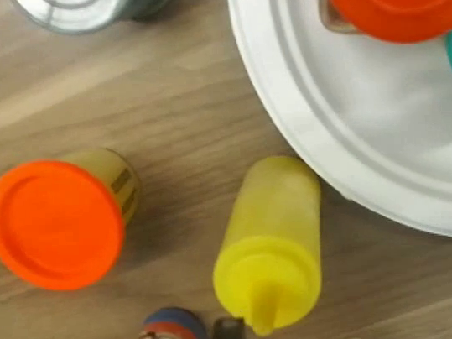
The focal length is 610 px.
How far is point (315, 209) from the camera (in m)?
0.238
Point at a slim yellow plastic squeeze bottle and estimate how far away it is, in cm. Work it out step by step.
Position in the image: (269, 278)
Edges: (222, 245), (319, 245)
Apparent size = 319 − 222 = 97 px
Physical size ≈ 3.3 cm
Distance = focal length × physical size ÷ apparent size = 610 × 3.3 ÷ 97 = 20.8 cm
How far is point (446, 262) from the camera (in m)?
0.290
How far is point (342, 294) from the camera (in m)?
0.299
